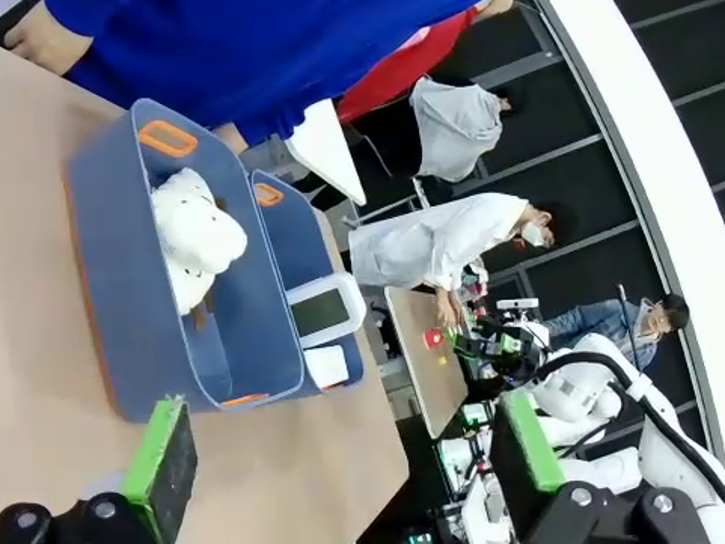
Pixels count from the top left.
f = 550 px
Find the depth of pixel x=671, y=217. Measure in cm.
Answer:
approx. 399.8 centimeters
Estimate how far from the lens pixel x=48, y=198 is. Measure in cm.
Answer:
approx. 41.1 centimeters
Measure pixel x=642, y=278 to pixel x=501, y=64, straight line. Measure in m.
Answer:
approx. 2.406 meters
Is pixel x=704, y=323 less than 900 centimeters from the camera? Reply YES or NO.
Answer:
YES
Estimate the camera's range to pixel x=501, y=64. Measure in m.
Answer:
approx. 4.928 meters
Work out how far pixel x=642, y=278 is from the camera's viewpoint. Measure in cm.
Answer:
approx. 425.1 centimeters
